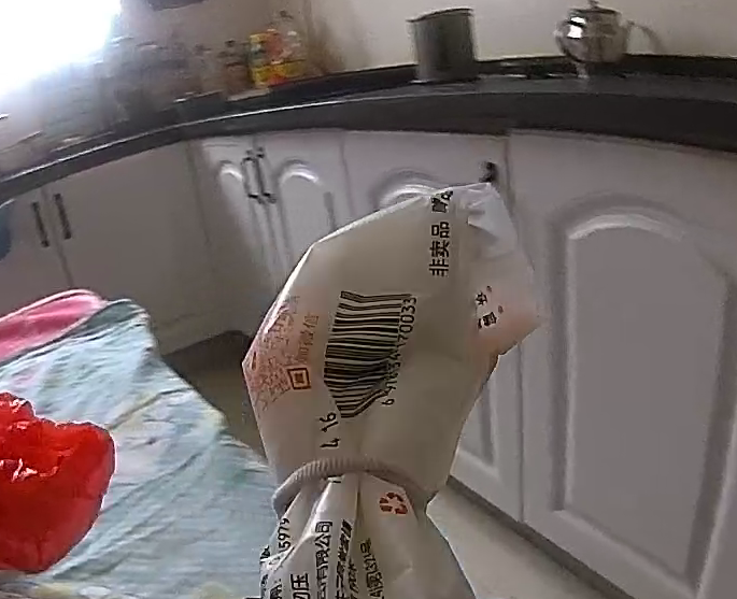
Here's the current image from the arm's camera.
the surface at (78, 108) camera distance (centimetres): 206
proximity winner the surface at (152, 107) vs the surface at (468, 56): surface at (468, 56)
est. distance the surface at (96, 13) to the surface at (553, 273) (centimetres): 200
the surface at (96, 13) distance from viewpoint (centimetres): 204
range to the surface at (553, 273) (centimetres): 77
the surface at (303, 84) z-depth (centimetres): 141
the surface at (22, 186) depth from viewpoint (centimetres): 157
